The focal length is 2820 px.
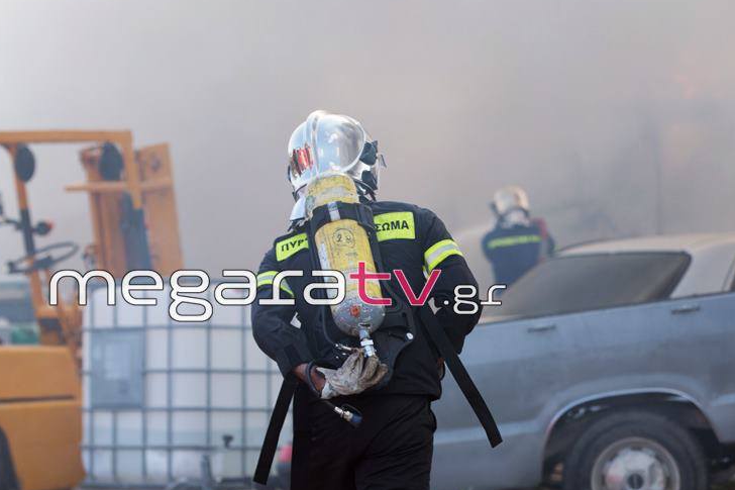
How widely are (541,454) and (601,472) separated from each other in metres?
0.38

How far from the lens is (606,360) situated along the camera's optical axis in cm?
1380

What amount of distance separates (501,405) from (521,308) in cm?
176

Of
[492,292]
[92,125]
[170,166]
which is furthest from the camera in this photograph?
[92,125]

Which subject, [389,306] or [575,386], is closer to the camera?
[389,306]

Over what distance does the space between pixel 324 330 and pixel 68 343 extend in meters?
13.3

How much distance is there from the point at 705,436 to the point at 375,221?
6.61 metres

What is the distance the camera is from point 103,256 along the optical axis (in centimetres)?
2129

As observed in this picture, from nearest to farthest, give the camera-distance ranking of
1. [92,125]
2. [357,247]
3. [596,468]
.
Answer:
[357,247] → [596,468] → [92,125]

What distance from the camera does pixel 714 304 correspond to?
1376cm

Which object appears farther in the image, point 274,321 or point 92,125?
point 92,125

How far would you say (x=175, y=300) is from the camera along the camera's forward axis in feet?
29.0

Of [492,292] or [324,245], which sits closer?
[324,245]

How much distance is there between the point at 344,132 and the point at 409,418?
0.87 metres

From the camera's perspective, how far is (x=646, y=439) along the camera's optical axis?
1351cm

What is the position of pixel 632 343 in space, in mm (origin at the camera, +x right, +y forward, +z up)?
(1291, 13802, -477)

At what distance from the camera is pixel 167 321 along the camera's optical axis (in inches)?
703

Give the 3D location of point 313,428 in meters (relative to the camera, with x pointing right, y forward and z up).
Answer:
(-0.14, 7.54, -0.49)

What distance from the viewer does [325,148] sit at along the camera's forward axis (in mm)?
7699

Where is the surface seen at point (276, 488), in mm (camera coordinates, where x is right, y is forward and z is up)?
(-522, 16117, -1390)

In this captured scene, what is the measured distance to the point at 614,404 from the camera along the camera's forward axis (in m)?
13.9

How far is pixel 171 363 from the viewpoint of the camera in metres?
17.8

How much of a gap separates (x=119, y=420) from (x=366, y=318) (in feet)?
36.4
